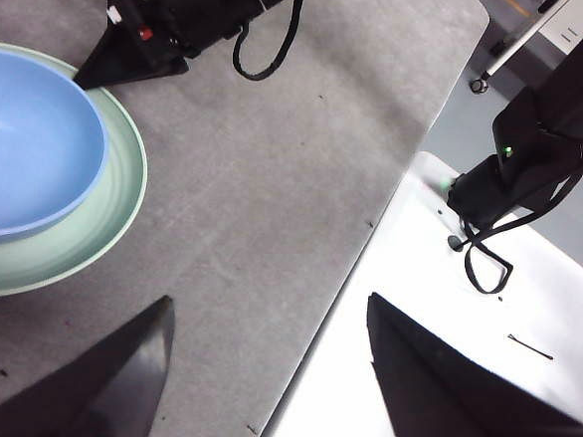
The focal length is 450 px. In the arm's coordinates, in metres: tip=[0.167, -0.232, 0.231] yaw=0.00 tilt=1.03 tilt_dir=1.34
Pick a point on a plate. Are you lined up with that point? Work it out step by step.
Plate: pixel (114, 199)
Spot straight below the gripper: (157, 434)
Gap right in the image ≈ -0.056 m
Gap up in the image ≈ 0.149 m
Image right, in the arm's axes = (cos(yaw), sin(yaw)) = (cos(0.00), sin(0.00)) = (1.000, 0.000)
Image up, in the arm's axes = (-sin(yaw), cos(yaw)) = (0.000, 1.000)
Move = gap right * image right + gap up * image up = -0.056 * (1.000, 0.000) + 0.149 * (0.000, 1.000) = (-0.056, 0.149) m
New position = tip + move = (0.167, -0.232) + (-0.056, 0.149) = (0.111, -0.083) m
Distance to move = sqrt((-0.056)^2 + 0.149^2) = 0.159 m
Lined up (within 0.02 m)? 0.159 >= 0.02, so no
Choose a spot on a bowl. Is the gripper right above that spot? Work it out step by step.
Bowl: pixel (7, 138)
Spot straight below the gripper: (157, 434)
Gap right in the image ≈ -0.135 m
Gap up in the image ≈ 0.175 m
Image right, in the arm's axes = (cos(yaw), sin(yaw)) = (cos(0.00), sin(0.00)) = (1.000, 0.000)
Image up, in the arm's axes = (-sin(yaw), cos(yaw)) = (0.000, 1.000)
Move = gap right * image right + gap up * image up = -0.135 * (1.000, 0.000) + 0.175 * (0.000, 1.000) = (-0.135, 0.175) m
New position = tip + move = (0.167, -0.232) + (-0.135, 0.175) = (0.032, -0.057) m
Distance to move = sqrt((-0.135)^2 + 0.175^2) = 0.221 m
Lined up (within 0.02 m)? 0.221 >= 0.02, so no
